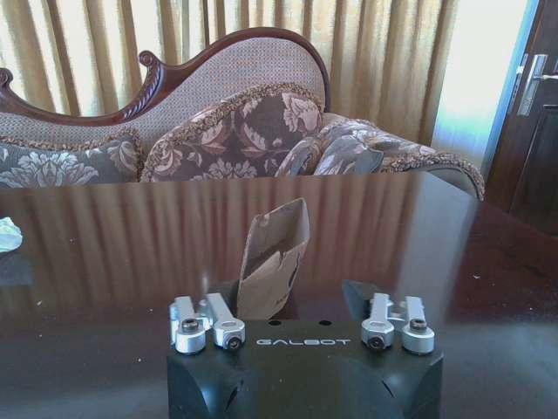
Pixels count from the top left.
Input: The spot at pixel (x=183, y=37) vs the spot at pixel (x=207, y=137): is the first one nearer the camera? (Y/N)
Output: N
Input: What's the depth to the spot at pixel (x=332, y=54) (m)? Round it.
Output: I'd say 2.1 metres.
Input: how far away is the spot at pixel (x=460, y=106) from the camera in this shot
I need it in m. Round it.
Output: The camera is 1.8 metres from the spot at pixel (x=460, y=106).
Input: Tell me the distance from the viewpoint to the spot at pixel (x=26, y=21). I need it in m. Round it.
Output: 1.7 metres, roughly.
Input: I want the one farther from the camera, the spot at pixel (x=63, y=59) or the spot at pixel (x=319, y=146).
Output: The spot at pixel (x=63, y=59), I'd say.
